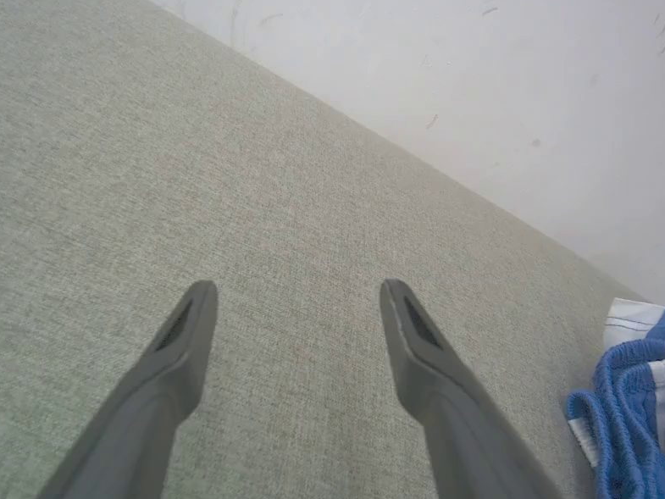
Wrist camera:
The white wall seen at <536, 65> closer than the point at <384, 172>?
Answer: no
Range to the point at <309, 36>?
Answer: Approximately 463 mm.
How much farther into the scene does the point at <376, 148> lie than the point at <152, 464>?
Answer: It's 286 mm farther away.
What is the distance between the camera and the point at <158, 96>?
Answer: Roughly 233 mm.
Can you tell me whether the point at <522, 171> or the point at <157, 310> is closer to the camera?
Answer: The point at <157, 310>, it seems.
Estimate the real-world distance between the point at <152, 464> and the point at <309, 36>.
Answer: ~486 mm
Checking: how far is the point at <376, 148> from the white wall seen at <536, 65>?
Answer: ~252 mm
